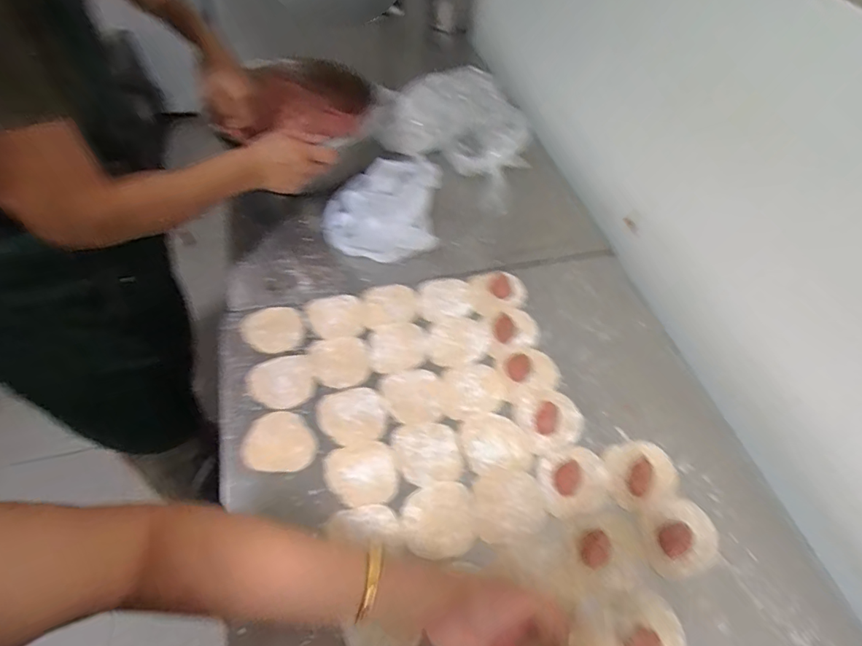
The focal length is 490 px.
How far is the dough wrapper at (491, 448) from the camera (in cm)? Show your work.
Opposite edges: (460, 445), (530, 445)
Physical size ≈ 8.5 cm
Size in the image = 530 - 460 = 70 px
Depth = focal length · physical size / size in the image = 490 · 8.5 / 70 = 59.5 cm
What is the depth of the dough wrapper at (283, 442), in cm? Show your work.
Opposite edges: (241, 442), (317, 442)
Physical size ≈ 8.9 cm
Size in the image = 317 - 241 = 76 px
Depth = focal length · physical size / size in the image = 490 · 8.9 / 76 = 57.4 cm
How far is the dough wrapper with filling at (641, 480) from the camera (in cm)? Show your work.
Opposite edges: (609, 486), (677, 471)
Physical size ≈ 8.0 cm
Size in the image = √((677 - 609)² + (486 - 471)²) = 70 px
Depth = focal length · physical size / size in the image = 490 · 8.0 / 70 = 56.0 cm
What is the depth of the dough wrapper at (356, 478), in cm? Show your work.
Opposite edges: (323, 474), (399, 474)
Physical size ≈ 8.5 cm
Size in the image = 399 - 323 = 76 px
Depth = focal length · physical size / size in the image = 490 · 8.5 / 76 = 54.8 cm
